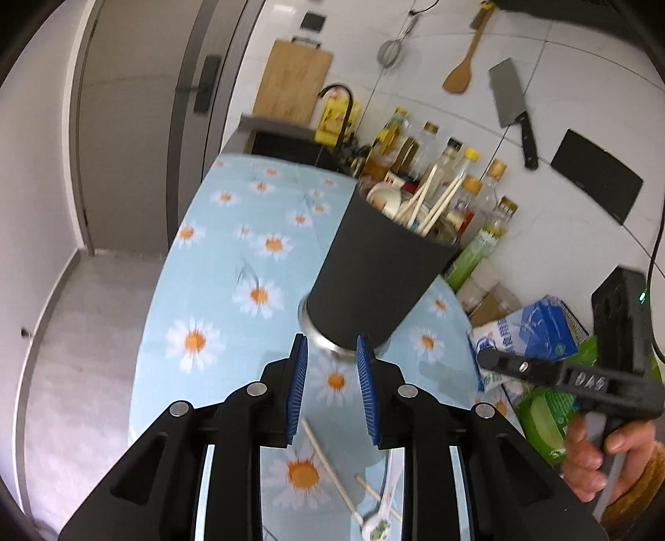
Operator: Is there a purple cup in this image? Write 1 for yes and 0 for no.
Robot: 0
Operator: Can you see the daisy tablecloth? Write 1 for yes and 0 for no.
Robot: 1
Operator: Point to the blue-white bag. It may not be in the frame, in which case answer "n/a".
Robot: [536, 333]
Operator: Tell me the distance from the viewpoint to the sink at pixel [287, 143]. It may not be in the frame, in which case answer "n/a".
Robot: around 0.966m
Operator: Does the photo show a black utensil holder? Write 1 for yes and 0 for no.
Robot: 1
